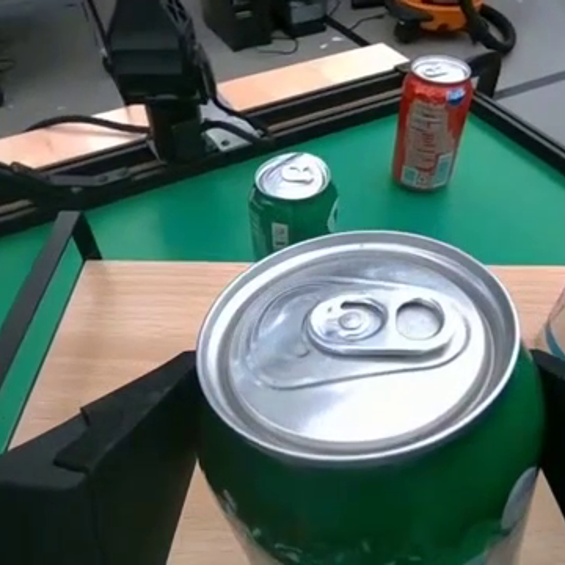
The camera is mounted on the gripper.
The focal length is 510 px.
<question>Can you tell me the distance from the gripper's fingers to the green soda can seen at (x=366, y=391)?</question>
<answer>Distance is 1.1 in.</answer>
